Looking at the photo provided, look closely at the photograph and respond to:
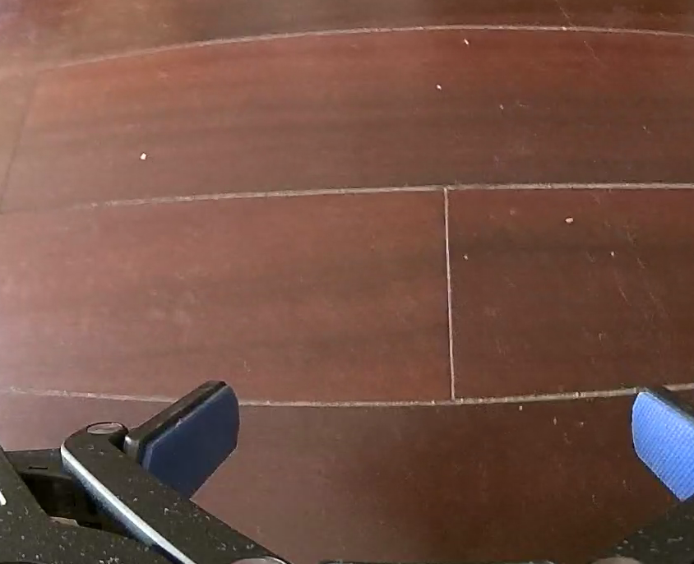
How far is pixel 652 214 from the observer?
12.52 inches

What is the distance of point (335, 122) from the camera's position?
1.197ft

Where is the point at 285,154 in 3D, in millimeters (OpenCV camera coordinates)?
(-38, -75, 363)

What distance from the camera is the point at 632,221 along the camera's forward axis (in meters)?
0.32

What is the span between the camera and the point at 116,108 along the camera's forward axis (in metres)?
0.39

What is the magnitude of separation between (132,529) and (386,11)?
0.38 meters

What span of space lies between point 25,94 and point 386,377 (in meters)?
0.35

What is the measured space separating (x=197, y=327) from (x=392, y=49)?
211 mm

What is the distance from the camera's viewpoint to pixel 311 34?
0.39 m

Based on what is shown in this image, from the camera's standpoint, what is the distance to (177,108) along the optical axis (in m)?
0.39

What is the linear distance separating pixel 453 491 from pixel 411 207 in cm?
15.5

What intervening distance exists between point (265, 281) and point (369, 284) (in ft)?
0.19

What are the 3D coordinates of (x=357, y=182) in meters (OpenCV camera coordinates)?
(0.005, -0.057, 0.350)

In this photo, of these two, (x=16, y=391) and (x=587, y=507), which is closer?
(x=587, y=507)

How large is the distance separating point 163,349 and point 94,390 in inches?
1.99

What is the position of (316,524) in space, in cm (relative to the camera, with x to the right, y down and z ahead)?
(-1.8, 12.2, 29.4)

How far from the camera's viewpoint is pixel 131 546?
0.227 ft

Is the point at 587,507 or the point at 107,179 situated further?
the point at 107,179

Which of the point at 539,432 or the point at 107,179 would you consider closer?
the point at 539,432

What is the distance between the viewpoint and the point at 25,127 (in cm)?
40.4

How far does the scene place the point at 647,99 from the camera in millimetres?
342
